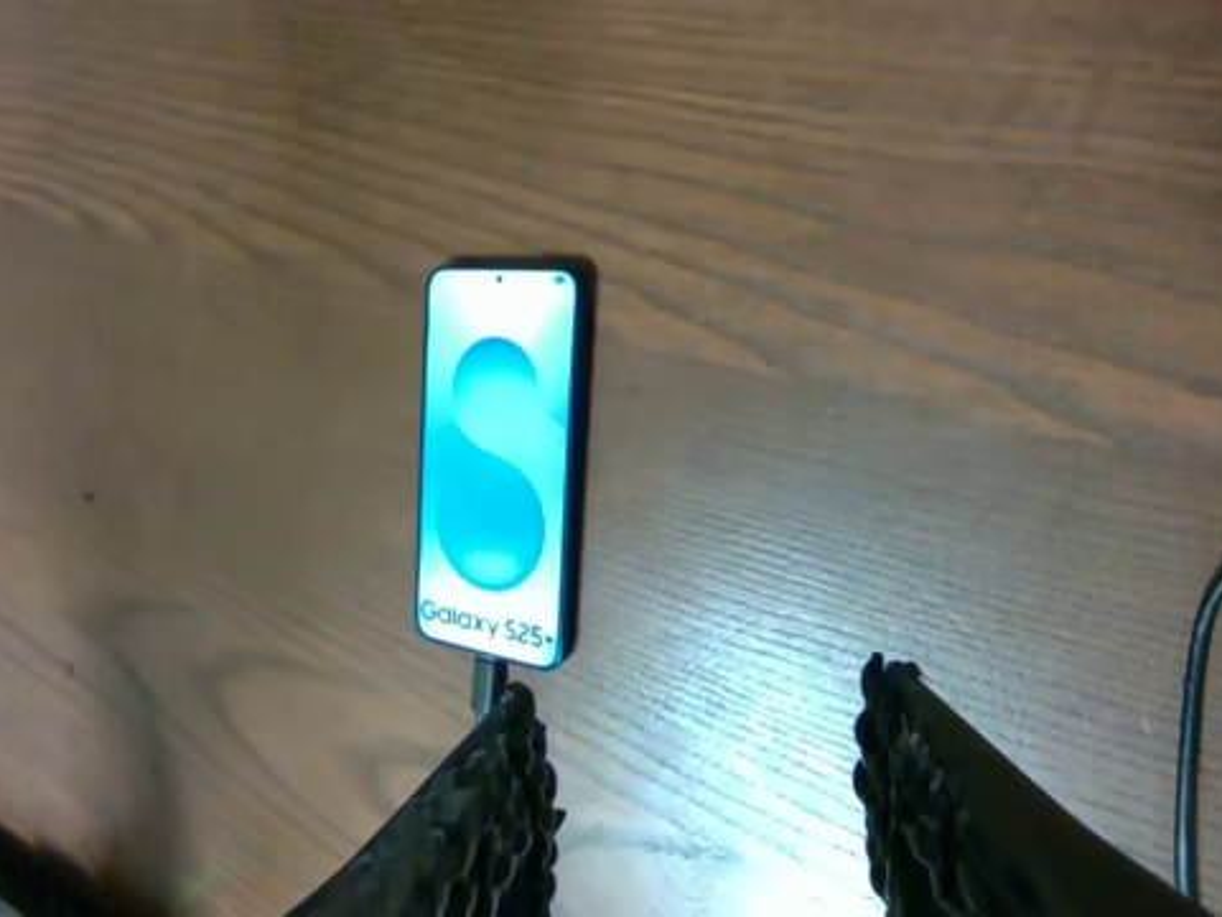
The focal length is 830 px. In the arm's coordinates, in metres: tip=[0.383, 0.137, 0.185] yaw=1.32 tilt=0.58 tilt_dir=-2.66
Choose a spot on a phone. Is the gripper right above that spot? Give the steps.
Phone: at (497, 497)
Where the gripper would land: (916, 558)
Gap right in the picture ≈ -0.161 m
Gap up in the picture ≈ 0.017 m
Picture right, in the arm's axes = (cos(yaw), sin(yaw)) = (cos(1.32), sin(1.32)) = (0.248, 0.969)
Picture up, in the arm's axes = (-sin(yaw), cos(yaw)) = (-0.969, 0.248)
Move = gap right · picture right + gap up · picture up = -0.161 · (0.248, 0.969) + 0.017 · (-0.969, 0.248) = (-0.056, -0.152) m
Goal = tip + move = (0.383, 0.137) + (-0.056, -0.152) = (0.327, -0.015) m
Distance to move = √((-0.056)² + (-0.152)²) = 0.162 m
Lined up (within 0.02 m)? 0.162 ≥ 0.02, so no
